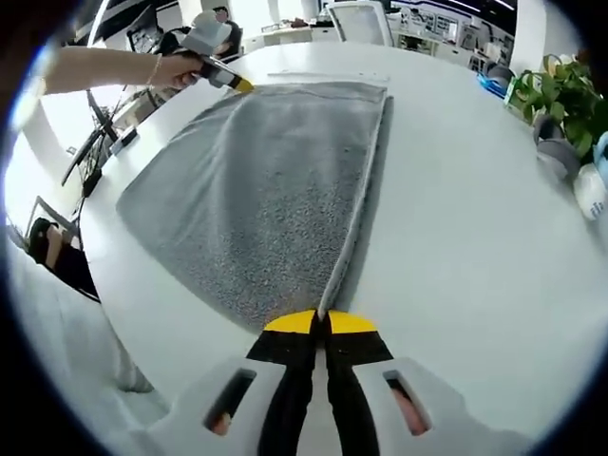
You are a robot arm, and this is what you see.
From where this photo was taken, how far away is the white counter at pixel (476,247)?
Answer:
From the lens, the white counter at pixel (476,247) is about 12.9 centimeters away.
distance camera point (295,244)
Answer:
Point (295,244) appears at a camera distance of 14.2 centimeters.
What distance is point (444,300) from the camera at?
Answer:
Point (444,300) has a depth from the camera of 11.3 centimeters.
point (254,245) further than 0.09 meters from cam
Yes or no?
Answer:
Yes.
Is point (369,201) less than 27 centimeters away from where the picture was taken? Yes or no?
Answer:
Yes.
